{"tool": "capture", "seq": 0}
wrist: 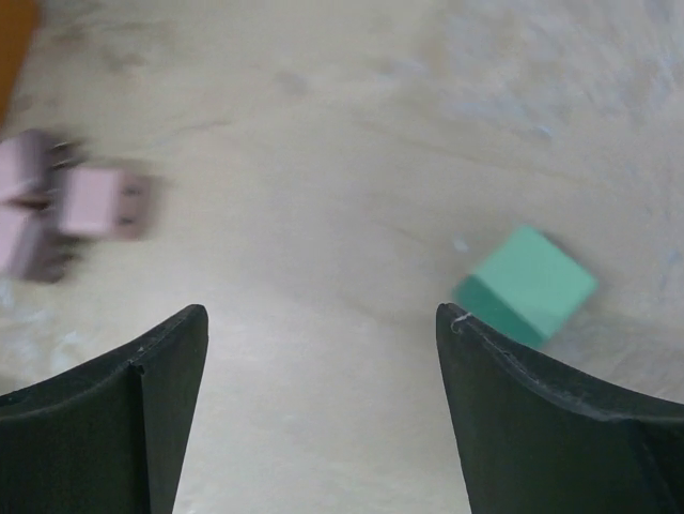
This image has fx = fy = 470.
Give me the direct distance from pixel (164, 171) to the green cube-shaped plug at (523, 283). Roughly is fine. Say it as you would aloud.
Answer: Twenty-two centimetres.
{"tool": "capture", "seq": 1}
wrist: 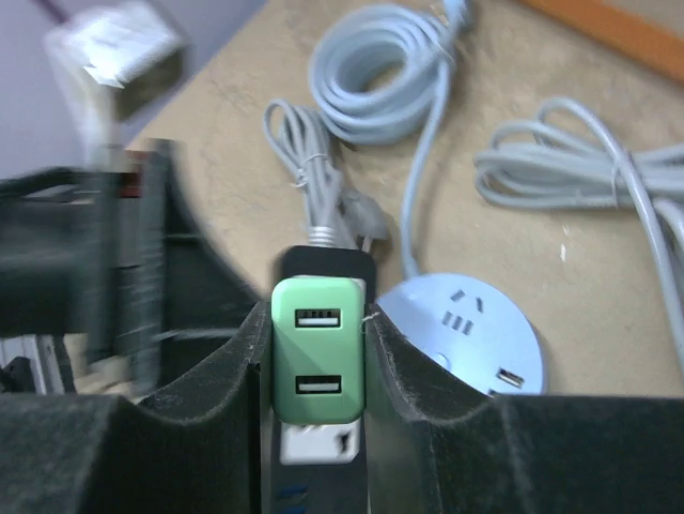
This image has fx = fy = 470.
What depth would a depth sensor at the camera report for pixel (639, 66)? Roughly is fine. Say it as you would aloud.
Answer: Thirty centimetres.
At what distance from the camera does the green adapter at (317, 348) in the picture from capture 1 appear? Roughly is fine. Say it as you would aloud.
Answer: Twelve centimetres.
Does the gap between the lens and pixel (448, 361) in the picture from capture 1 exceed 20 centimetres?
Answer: Yes.
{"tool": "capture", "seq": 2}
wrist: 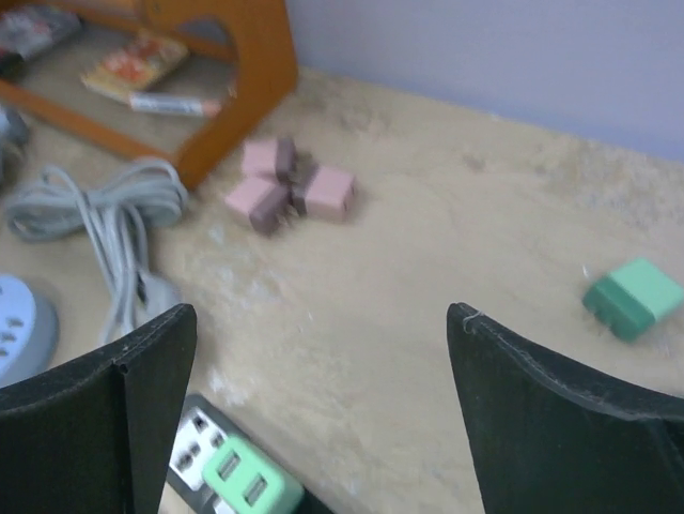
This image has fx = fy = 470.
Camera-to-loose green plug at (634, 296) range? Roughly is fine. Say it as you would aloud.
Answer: Thirty-one centimetres.
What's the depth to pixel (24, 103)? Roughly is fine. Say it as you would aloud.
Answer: Fifty-one centimetres.
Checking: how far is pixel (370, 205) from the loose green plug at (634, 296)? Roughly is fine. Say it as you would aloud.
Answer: Twenty-one centimetres.
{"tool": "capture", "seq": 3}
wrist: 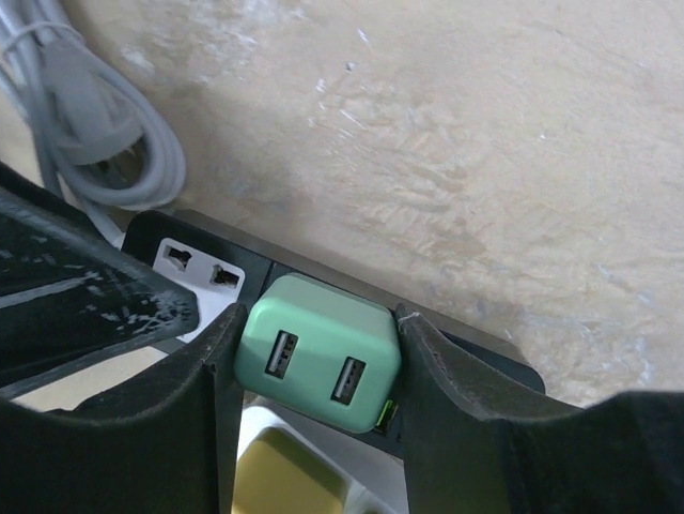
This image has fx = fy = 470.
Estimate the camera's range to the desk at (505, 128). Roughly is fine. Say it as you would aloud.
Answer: Eighteen centimetres.
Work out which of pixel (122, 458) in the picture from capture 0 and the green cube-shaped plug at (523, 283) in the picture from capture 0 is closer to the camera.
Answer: Pixel (122, 458) in the picture from capture 0.
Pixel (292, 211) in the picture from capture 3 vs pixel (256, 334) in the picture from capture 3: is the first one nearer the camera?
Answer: No.
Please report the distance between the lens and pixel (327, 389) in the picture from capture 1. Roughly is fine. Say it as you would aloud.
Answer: Twelve centimetres.
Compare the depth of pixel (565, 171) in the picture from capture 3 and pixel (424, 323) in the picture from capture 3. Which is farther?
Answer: Pixel (565, 171) in the picture from capture 3.
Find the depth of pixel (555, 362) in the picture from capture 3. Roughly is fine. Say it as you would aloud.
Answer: Nineteen centimetres.
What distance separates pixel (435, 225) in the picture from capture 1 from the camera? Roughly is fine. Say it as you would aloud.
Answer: Thirty-two centimetres.
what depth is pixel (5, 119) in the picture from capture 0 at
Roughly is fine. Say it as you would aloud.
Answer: Thirty-three centimetres.
